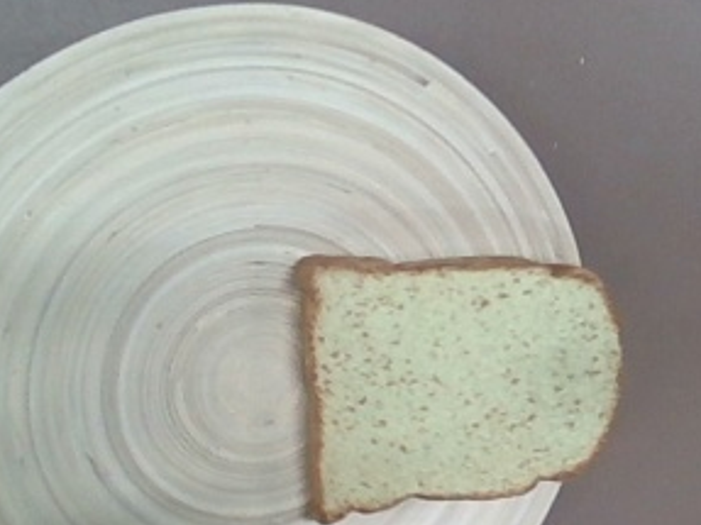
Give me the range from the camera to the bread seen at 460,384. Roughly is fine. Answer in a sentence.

In camera coordinates, the bread seen at 460,384 has a depth of 411 millimeters.

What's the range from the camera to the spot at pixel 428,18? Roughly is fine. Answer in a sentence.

The depth at the spot at pixel 428,18 is 430 millimeters.

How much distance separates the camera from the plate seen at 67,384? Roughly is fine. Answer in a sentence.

The plate seen at 67,384 lies at roughly 381 millimeters from the camera.

